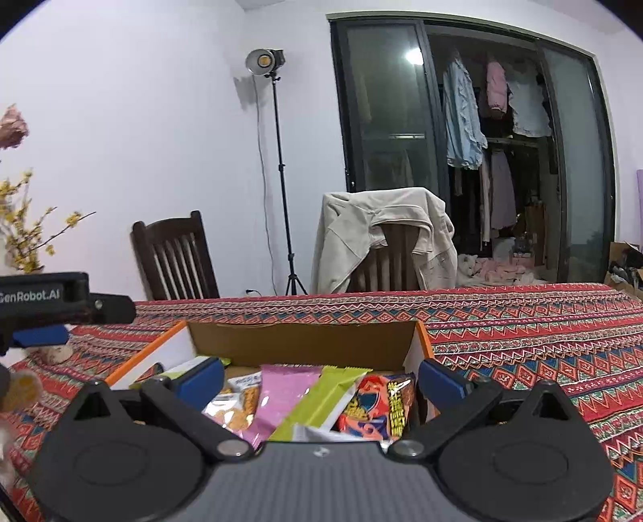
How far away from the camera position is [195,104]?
3.542ft

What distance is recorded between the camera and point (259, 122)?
1.61 meters

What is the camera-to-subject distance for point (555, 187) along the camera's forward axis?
254.8 centimetres

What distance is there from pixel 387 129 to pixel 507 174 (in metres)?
1.83

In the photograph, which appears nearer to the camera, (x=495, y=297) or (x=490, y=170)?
(x=495, y=297)

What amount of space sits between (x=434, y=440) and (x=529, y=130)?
10.408 ft

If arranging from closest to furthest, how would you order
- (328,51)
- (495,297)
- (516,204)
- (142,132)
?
(495,297), (142,132), (328,51), (516,204)

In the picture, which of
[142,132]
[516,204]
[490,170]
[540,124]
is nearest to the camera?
[142,132]

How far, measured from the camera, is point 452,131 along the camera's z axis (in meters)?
2.09

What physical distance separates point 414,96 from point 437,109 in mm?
183

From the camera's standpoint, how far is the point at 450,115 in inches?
80.94

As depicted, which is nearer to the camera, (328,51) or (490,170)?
(328,51)

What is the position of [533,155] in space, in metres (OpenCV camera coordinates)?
(2.600, -1.656, 2.738)

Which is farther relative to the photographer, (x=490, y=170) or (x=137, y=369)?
(x=490, y=170)

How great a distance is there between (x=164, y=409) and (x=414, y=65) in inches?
90.05

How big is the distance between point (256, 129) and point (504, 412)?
197.8 cm

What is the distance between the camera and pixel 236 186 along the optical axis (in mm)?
1472

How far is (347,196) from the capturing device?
112.4 centimetres

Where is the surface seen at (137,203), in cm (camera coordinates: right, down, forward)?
(-60.7, -28.3, 81.3)

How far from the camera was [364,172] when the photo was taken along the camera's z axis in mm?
1854

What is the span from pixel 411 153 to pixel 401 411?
6.418 ft

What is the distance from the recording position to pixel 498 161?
2.58 metres

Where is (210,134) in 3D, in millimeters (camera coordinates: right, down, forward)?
(-538, -744, 1222)
